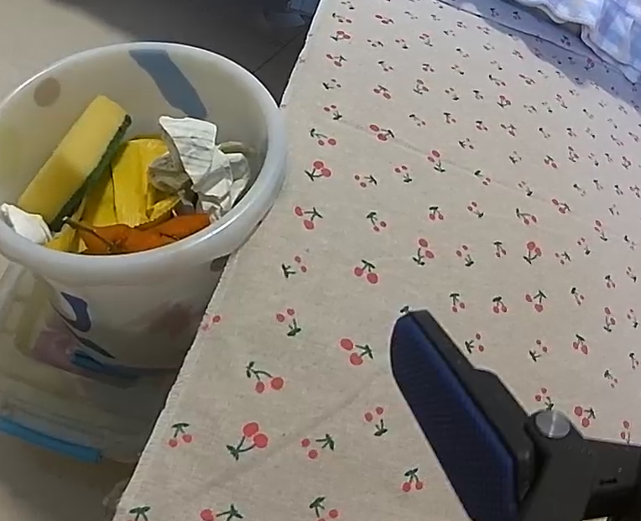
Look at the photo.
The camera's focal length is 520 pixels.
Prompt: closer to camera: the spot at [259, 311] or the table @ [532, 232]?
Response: The spot at [259, 311].

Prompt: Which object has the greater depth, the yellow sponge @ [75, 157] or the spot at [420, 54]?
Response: The spot at [420, 54].

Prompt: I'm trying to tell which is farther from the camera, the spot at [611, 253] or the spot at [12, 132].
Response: The spot at [611, 253].

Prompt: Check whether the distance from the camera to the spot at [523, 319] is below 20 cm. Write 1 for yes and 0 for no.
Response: 0

